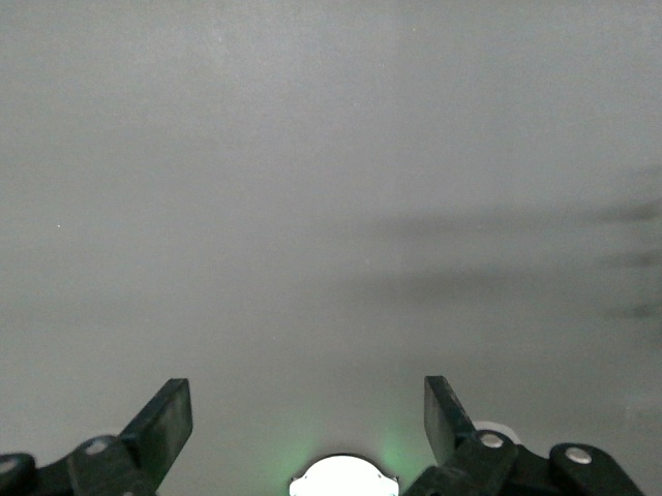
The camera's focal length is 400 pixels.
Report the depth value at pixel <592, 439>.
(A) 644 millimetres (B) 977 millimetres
A
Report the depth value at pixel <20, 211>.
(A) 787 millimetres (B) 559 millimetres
B
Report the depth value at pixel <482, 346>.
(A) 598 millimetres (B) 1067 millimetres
A
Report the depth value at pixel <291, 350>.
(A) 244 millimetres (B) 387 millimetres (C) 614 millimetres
C
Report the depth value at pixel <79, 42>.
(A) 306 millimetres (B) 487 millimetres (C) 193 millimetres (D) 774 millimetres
B
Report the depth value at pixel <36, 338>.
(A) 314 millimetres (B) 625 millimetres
B
